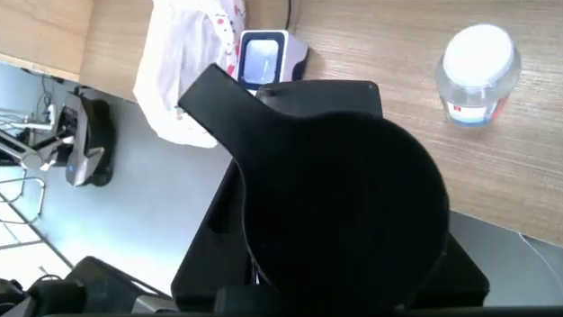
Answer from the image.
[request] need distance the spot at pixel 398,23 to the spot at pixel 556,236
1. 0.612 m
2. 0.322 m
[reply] 2
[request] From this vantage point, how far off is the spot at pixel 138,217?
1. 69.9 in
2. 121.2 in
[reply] 1
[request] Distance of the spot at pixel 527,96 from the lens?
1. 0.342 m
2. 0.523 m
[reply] 1
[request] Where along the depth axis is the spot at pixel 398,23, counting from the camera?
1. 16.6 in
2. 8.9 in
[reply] 1
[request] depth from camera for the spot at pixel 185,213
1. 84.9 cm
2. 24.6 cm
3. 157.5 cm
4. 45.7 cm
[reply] 3
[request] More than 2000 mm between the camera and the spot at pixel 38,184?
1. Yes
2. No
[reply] 1
